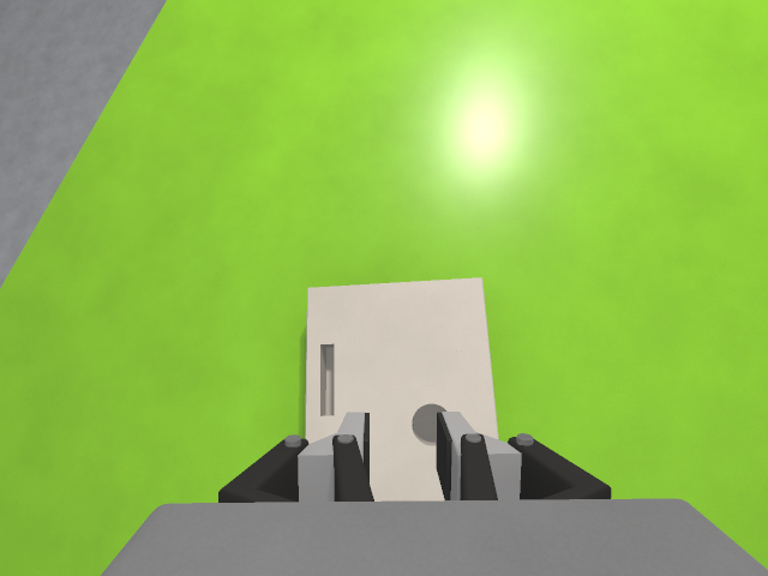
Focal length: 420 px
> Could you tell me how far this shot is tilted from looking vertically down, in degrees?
16 deg
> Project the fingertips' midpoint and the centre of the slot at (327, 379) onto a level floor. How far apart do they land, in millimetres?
46 mm
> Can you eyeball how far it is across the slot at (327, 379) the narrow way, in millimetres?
7 mm
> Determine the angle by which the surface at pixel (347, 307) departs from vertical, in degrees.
90 deg
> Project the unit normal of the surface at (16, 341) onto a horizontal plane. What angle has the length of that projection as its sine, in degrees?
0 deg
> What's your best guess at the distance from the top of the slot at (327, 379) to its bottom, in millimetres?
12 mm
